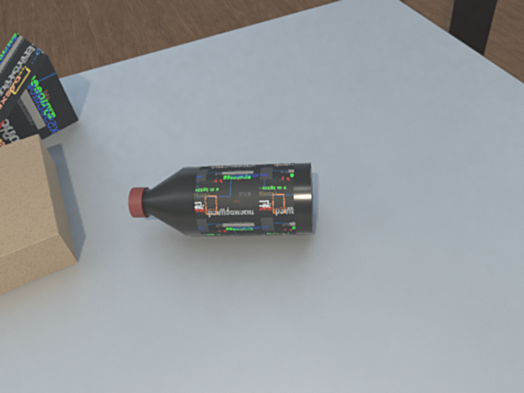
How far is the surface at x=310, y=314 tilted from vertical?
Approximately 90°.
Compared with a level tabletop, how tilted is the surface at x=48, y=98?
Approximately 90°.
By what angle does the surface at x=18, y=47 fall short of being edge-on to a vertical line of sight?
Approximately 58°.
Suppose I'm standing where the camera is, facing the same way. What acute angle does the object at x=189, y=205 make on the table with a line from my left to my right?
Approximately 4°.
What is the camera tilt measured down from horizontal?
Approximately 45°.
